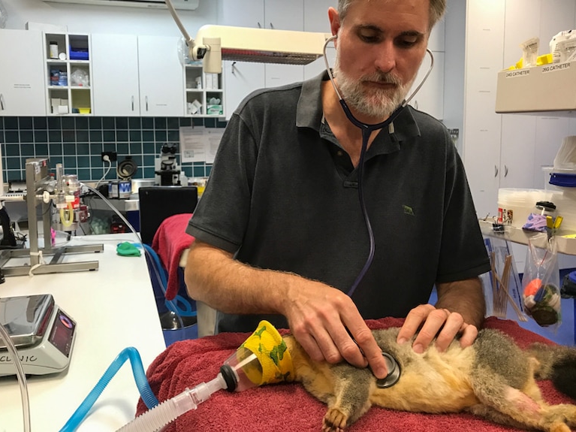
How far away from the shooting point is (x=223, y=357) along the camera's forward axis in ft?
2.87

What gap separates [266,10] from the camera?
4.50 metres

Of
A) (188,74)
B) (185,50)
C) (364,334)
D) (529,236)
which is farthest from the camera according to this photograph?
(188,74)

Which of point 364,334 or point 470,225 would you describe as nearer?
point 364,334

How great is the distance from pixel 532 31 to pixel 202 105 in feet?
10.0

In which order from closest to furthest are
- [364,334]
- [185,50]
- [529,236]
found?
[364,334], [529,236], [185,50]

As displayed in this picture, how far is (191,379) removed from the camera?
813mm

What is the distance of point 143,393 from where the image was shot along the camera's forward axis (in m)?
0.90

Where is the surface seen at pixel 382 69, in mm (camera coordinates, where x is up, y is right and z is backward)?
(309, 200, -1083)

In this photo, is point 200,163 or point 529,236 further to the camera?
point 200,163

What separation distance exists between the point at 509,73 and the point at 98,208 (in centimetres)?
357

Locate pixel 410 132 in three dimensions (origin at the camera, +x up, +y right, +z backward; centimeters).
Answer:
(20, 30, -126)

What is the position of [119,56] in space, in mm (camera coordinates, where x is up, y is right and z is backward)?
(1295, -1369, -4181)

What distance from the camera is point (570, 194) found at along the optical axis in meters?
1.52

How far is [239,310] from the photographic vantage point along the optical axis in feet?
3.37

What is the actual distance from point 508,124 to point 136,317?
415 centimetres

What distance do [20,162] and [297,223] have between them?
4.05m

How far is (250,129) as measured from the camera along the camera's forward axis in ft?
3.87

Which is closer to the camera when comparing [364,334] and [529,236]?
[364,334]

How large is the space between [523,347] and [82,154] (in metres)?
4.36

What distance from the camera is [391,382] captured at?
79cm

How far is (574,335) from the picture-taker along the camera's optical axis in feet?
9.85

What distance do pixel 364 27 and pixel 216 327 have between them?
788mm
